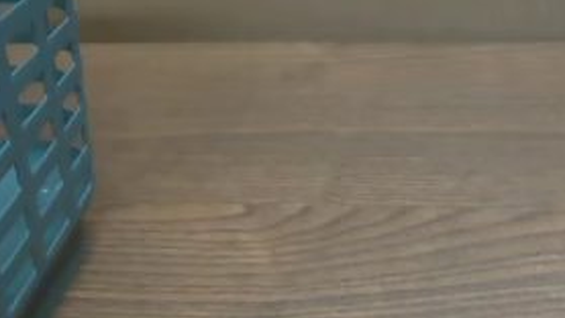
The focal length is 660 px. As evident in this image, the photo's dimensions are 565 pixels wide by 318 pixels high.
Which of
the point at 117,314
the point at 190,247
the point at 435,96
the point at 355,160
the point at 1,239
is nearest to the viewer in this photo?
the point at 1,239

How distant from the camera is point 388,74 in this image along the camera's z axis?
0.55 metres

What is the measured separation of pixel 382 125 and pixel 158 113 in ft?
0.57

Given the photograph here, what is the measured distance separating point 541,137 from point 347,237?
173 millimetres

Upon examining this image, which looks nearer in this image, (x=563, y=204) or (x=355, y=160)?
(x=563, y=204)

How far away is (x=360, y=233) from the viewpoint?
14.94 inches

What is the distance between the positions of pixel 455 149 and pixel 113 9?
1.212 feet

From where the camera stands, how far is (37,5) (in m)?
0.28

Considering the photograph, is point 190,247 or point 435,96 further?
point 435,96

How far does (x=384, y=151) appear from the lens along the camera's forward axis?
1.475 feet

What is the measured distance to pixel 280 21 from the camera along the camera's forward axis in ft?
2.05

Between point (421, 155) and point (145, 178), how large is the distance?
183 millimetres

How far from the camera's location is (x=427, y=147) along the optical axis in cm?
45.1

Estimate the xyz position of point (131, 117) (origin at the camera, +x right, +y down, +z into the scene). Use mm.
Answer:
(-114, -32, 517)

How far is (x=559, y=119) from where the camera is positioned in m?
0.47

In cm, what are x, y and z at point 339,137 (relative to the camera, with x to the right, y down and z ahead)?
(4.1, -1.5, 46.9)

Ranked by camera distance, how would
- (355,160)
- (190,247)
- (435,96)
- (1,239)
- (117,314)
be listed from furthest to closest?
(435,96) → (355,160) → (190,247) → (117,314) → (1,239)

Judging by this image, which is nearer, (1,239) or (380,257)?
(1,239)

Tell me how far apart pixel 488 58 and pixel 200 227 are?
12.31 inches

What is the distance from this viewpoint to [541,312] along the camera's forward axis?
31.7 centimetres

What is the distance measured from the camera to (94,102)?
0.54 metres

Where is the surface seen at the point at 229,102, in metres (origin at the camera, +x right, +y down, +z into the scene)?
(-0.040, -0.044, 0.526)

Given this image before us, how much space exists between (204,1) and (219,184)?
0.843ft
